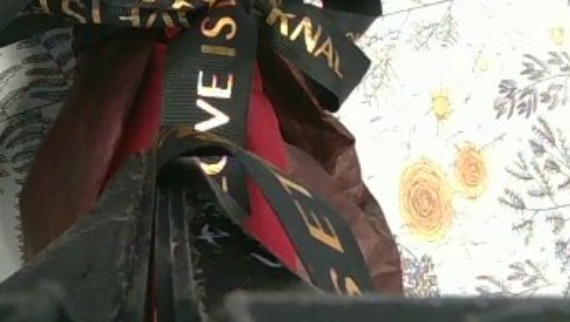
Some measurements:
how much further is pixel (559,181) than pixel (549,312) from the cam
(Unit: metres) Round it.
about 0.41 m

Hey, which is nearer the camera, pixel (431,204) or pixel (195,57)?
pixel (195,57)

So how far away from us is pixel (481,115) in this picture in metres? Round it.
about 0.40 m

